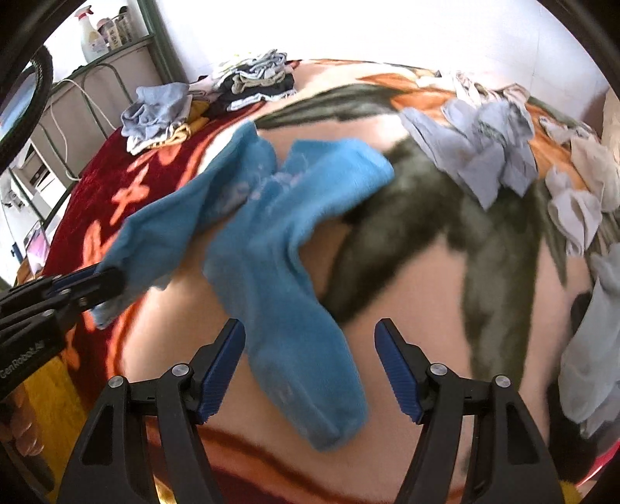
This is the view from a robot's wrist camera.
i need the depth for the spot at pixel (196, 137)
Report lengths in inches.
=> about 11.7 inches
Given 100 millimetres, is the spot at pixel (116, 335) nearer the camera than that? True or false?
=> false
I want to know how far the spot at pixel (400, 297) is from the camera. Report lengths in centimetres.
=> about 15.1 centimetres
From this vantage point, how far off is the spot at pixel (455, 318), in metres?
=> about 0.136 metres
